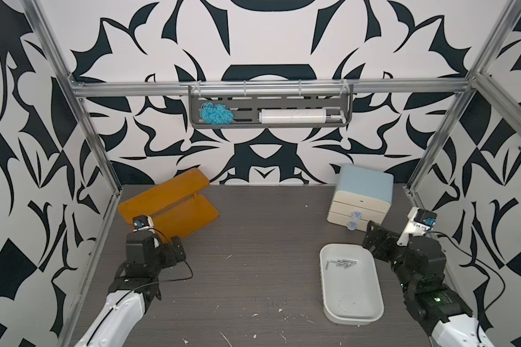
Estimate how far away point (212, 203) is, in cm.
116.0
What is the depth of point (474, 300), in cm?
94.2
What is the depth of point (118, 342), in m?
0.510
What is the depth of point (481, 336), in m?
0.502
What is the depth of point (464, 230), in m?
0.987
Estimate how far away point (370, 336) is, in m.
0.860
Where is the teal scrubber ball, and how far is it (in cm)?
(211, 112), 92.1 cm
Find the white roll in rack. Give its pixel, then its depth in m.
(266, 116), 0.917 m
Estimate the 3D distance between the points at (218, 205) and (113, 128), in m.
0.442
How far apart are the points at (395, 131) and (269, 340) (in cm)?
81.0
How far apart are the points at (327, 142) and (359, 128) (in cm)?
11.4
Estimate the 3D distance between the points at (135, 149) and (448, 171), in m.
1.079
